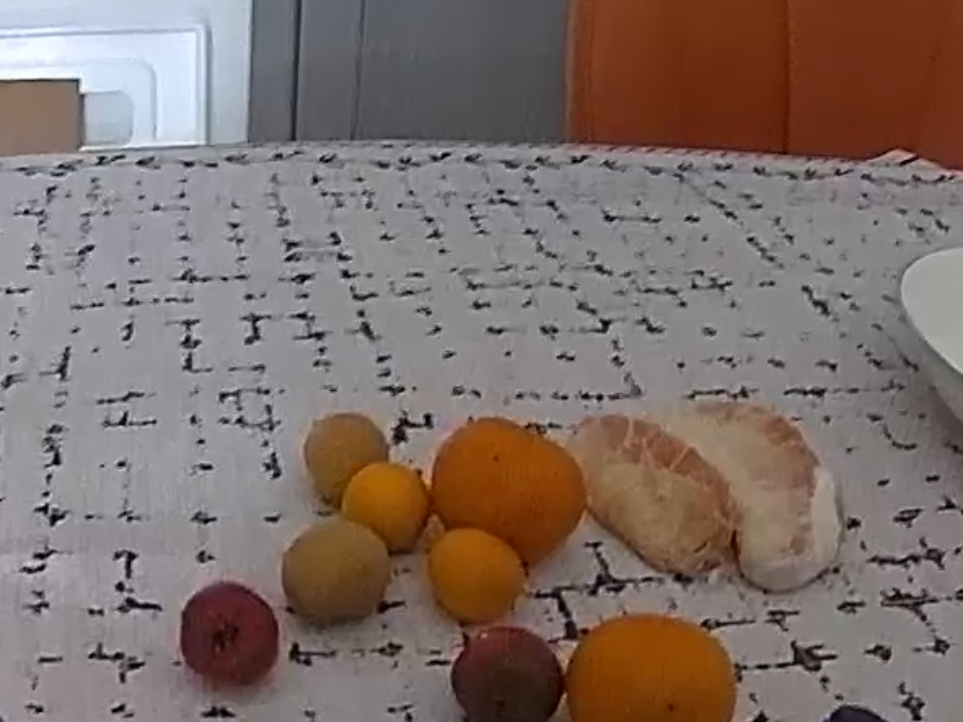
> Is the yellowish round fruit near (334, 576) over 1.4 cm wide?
Yes
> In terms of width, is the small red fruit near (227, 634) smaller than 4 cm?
Yes
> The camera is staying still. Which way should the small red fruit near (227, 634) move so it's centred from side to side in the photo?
Right
